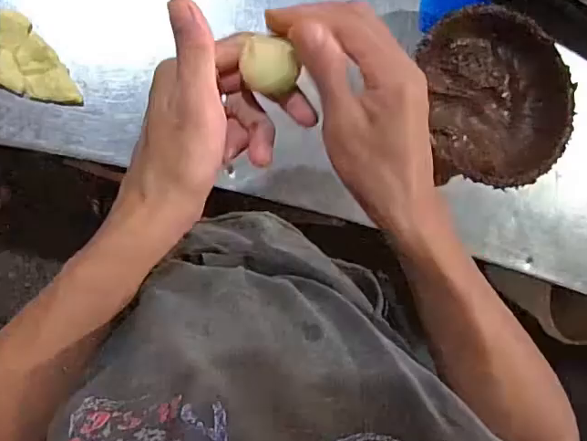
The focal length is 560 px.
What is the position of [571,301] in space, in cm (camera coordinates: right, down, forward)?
(66.3, 16.6, 120.7)

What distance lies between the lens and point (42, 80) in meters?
0.54

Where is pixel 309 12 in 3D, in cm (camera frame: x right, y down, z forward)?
(1.1, -11.9, 30.5)

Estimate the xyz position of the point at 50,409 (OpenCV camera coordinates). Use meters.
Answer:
(-0.141, 0.106, 0.289)

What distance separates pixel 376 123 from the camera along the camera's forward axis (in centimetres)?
30.7

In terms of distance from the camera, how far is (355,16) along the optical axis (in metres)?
0.31

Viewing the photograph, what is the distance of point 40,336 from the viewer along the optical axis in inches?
11.45

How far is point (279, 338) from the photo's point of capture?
0.30 meters

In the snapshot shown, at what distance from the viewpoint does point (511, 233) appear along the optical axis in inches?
27.12

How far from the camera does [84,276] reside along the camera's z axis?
0.30m

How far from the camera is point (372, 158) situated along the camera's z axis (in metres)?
0.31

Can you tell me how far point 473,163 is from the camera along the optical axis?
1.977 ft

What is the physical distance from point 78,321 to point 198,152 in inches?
4.50
